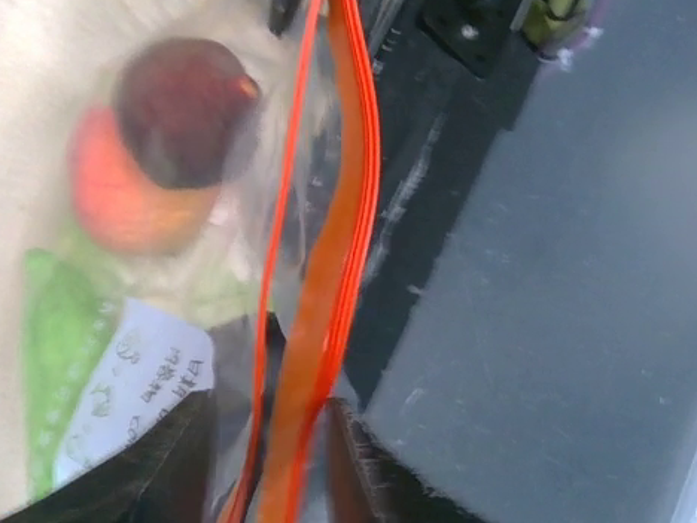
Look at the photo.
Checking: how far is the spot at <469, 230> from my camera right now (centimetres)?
48.3
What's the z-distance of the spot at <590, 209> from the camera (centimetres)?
55.7
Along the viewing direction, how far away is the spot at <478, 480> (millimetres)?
494
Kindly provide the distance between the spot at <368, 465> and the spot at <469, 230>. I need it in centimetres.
39.8
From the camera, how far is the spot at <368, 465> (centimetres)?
9.7
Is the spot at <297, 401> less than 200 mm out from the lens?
yes
